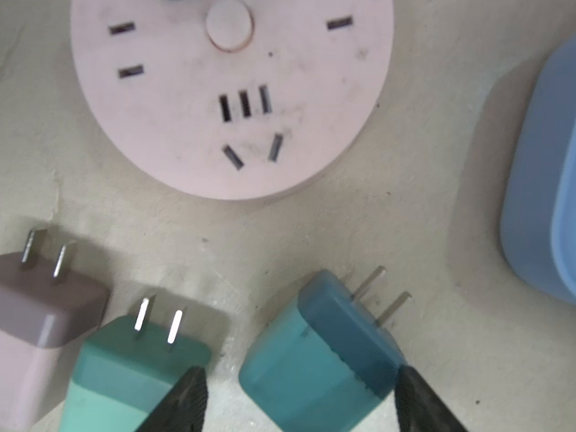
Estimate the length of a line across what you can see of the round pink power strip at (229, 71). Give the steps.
Actual span ≈ 9.7 cm
Endpoints: (77, 71), (387, 71)
Apparent span = 387 - 77 = 310 px
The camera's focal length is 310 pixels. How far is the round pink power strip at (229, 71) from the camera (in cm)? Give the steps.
Distance from the camera = focal length · actual span / apparent span = 310 · 9.7 / 310 = 9.7 cm
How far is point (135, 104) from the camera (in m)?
0.10
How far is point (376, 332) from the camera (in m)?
0.10
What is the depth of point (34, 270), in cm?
11.6
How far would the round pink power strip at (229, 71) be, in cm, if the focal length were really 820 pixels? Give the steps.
Distance from the camera = focal length · actual span / apparent span = 820 · 9.7 / 310 = 25.7 cm
